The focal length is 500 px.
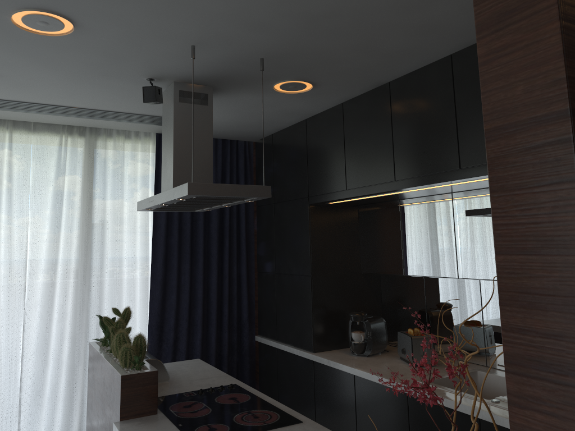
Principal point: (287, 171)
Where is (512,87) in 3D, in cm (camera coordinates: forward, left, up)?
(58, -26, 10)

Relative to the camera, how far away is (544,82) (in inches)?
21.6

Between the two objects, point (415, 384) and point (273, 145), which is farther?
point (273, 145)

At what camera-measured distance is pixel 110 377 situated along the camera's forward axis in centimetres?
257

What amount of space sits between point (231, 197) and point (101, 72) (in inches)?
42.2

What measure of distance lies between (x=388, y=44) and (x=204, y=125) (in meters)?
1.21

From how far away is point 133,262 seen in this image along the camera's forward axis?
4.13 m

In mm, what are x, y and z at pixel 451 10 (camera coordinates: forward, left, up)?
(2169, -718, 704)

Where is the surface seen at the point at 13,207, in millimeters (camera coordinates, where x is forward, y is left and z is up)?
(3785, 2089, -276)

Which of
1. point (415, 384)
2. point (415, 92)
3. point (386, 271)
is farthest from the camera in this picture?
point (386, 271)

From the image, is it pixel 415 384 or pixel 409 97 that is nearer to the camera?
pixel 415 384

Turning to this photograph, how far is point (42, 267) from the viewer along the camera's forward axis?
3851mm

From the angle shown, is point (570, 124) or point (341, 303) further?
point (341, 303)

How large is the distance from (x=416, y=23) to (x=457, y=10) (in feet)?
0.64

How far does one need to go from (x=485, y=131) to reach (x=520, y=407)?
32 centimetres

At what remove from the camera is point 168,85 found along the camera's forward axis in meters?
3.06

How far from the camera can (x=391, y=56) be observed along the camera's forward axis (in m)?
2.69

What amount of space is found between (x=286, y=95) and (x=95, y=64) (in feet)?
3.99

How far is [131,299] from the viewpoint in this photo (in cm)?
409

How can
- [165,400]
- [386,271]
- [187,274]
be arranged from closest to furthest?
[165,400] → [386,271] → [187,274]

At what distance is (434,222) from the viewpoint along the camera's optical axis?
131 inches

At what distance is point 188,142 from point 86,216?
5.00 feet

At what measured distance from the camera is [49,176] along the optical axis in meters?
3.94
